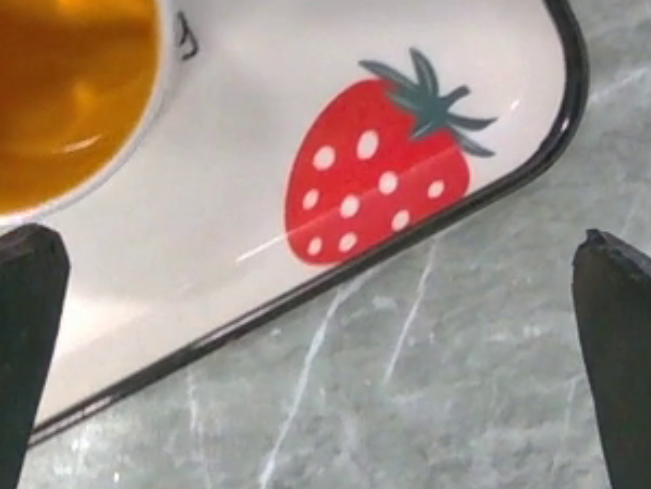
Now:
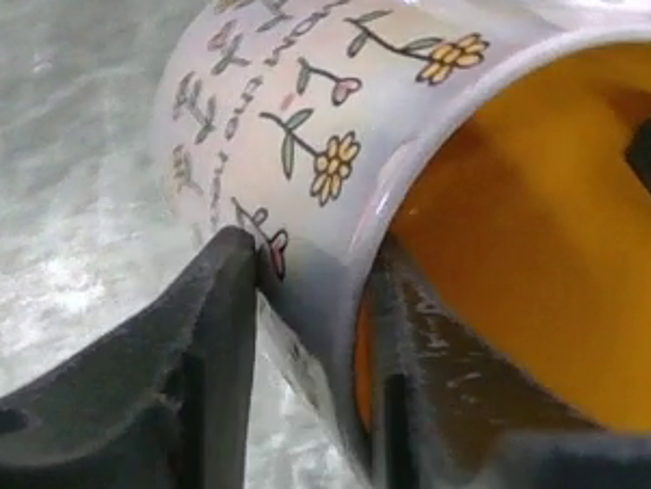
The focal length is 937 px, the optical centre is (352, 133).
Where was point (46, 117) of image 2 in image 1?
hidden
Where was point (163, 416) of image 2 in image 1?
on the gripper
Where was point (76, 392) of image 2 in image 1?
on the gripper
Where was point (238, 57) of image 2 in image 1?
out of view
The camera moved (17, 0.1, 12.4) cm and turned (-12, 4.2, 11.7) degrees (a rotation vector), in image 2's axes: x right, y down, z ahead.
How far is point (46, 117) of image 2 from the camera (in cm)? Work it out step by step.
Same point in image 1: hidden, so can't triangulate
Depth ≈ 26.1 cm
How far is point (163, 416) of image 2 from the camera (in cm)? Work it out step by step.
Same point in image 1: it moves with the camera, so can't triangulate
Depth ≈ 7.7 cm
